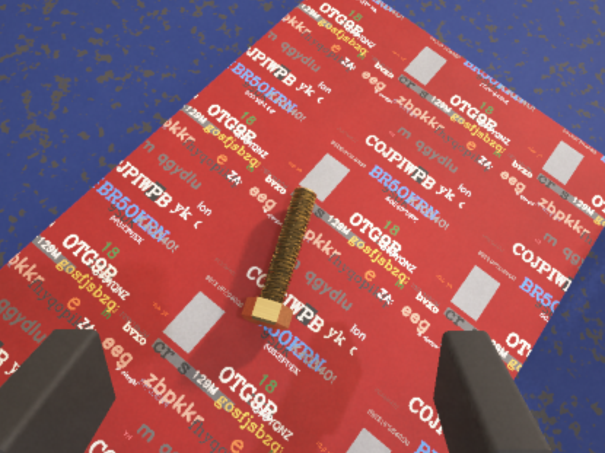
how far away is the book at (365, 294) from the bolt at (282, 265)
Measure in centimeters. A rough figure will do. Spell it out.
Three centimetres
How far into the scene is the book at (365, 294), counting from the camera (centimeters)? A rough figure will do. Spell it out.
Fourteen centimetres
please estimate depth for the bolt at (282, 265)
Measure in centimeters. A rough figure will do. Spell it out.
Thirteen centimetres
How far is the spot at (139, 287) from where the picture was taken (centimeters)? A rough figure will do. Spell it out.
Fourteen centimetres
Give the depth of the spot at (238, 267) relative to the camera. Measure in centimeters. A rough figure will do. Spell it out.
Fourteen centimetres
dist the spot at (429, 382) to the spot at (21, 123) (centimeters)? A rough figure will do. Spell it out.
Seventeen centimetres
